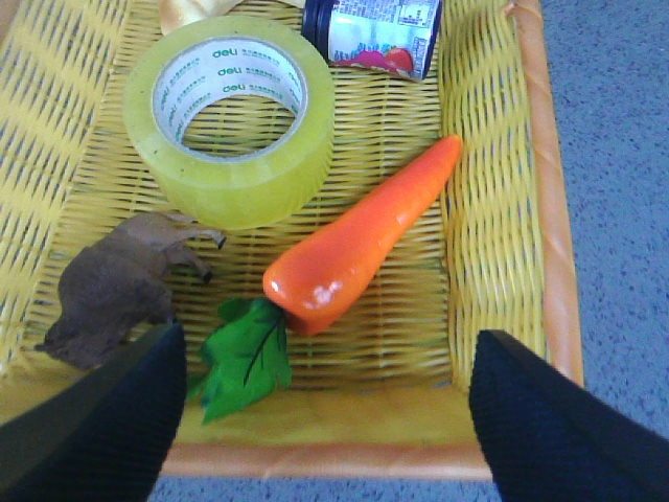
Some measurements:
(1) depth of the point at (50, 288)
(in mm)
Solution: 274 mm
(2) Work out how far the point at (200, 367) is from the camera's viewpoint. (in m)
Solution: 0.262 m
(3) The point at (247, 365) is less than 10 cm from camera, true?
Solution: No
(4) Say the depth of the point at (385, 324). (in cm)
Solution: 26.9 cm
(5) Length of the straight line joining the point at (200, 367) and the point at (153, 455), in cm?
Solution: 16.9 cm
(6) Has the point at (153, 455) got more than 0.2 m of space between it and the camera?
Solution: No
